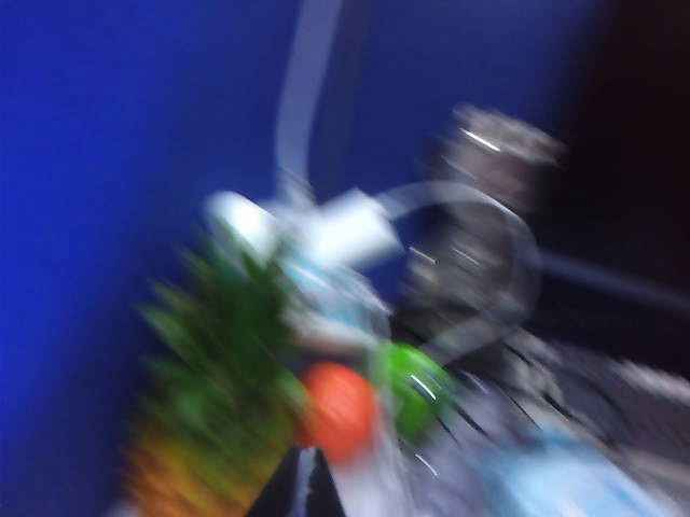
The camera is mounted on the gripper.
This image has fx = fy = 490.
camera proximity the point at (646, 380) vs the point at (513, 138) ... The point at (513, 138)
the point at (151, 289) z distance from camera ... 0.29 m
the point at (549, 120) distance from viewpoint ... 0.44 m
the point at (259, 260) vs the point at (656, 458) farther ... The point at (656, 458)
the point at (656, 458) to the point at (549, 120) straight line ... 0.33 m
